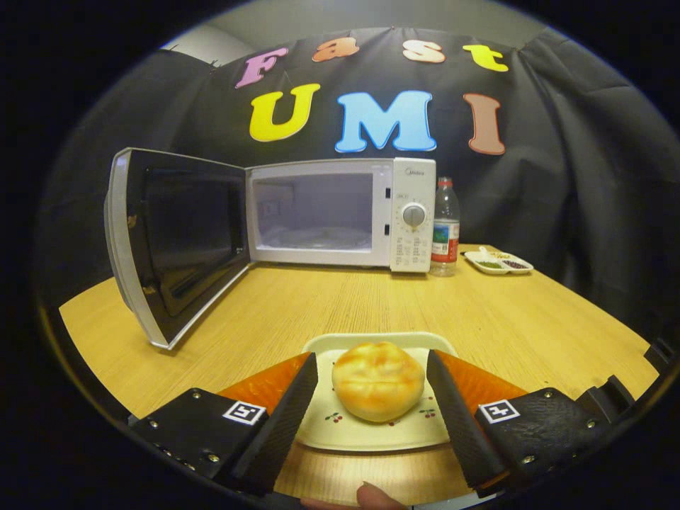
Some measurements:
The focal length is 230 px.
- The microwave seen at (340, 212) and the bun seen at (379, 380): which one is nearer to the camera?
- the bun
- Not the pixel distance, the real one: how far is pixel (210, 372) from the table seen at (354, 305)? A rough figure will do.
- roughly 22 cm
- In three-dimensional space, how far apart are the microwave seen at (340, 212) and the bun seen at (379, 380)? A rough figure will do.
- roughly 39 cm
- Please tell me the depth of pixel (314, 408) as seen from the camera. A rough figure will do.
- roughly 14 cm
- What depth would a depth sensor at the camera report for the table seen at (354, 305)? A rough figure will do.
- roughly 32 cm
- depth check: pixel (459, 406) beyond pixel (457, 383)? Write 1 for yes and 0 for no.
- 0
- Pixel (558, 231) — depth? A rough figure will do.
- roughly 54 cm
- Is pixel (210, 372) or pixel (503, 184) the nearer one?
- pixel (210, 372)
